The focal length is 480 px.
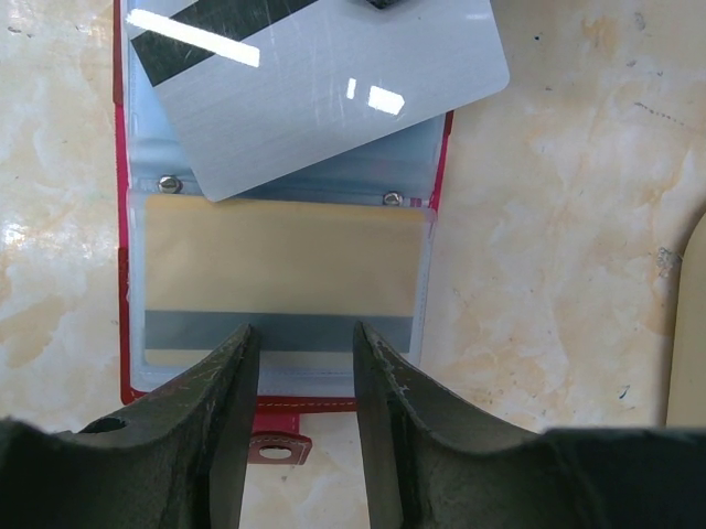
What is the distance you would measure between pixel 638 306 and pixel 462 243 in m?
0.081

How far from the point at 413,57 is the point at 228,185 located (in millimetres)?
60

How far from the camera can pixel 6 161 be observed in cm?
13.6

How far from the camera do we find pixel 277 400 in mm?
163

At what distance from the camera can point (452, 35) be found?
0.368ft

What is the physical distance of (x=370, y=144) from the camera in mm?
150

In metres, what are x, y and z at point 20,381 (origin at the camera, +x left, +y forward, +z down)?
(0.114, 0.154, 0.040)

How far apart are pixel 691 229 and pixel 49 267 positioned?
23.2 cm

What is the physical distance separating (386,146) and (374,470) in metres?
0.096

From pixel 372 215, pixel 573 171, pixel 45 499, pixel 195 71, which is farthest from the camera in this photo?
pixel 573 171

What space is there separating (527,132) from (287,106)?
88 millimetres

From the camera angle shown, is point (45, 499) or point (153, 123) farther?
point (153, 123)

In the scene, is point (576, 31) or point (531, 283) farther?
point (531, 283)

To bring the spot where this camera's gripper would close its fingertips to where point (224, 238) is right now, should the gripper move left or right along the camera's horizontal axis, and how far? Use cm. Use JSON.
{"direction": "left", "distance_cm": 2.4}

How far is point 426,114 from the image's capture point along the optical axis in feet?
0.397

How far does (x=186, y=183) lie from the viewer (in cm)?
14.3

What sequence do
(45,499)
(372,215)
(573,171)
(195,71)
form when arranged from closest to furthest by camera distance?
(45,499)
(195,71)
(372,215)
(573,171)

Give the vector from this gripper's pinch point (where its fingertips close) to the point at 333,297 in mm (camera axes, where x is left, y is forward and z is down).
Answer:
(-9, 4, -11)

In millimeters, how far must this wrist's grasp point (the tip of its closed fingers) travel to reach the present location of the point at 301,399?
31

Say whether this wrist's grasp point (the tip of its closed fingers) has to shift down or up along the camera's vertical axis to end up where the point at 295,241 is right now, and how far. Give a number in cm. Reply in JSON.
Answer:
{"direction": "up", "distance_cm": 2.8}

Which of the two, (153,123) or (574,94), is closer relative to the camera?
(153,123)

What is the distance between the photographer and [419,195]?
159 mm

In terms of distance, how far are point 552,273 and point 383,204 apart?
0.074m

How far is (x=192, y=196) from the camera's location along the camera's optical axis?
138 millimetres

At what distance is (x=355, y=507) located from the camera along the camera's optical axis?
194mm

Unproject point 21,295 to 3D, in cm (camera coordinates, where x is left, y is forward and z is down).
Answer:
(10.8, 14.7, 1.0)

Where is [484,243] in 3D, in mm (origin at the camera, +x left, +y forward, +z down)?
(-47, 175, -8)
